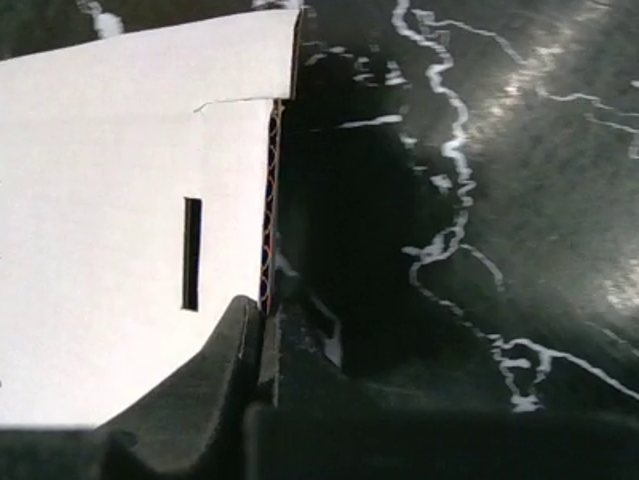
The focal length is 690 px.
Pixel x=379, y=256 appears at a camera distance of 17.0 cm.
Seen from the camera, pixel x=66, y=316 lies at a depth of 23.1 cm.
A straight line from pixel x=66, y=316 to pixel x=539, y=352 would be 15.6 cm long.
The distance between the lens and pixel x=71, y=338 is 23.1 cm.
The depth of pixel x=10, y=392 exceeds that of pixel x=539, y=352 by 11.6 cm.
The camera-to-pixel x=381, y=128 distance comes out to 17.0 cm.
